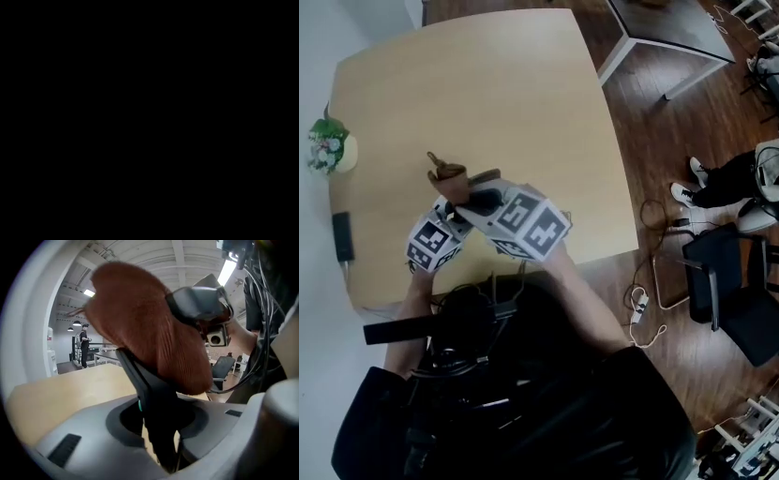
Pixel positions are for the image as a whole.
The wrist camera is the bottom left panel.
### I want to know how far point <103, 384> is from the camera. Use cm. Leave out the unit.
35.5

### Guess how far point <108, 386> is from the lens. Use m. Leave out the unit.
0.357

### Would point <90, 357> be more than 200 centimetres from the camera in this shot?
yes

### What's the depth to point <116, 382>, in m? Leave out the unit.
0.411

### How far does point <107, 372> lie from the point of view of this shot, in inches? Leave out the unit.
20.5

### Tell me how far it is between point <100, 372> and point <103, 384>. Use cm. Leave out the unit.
20.8

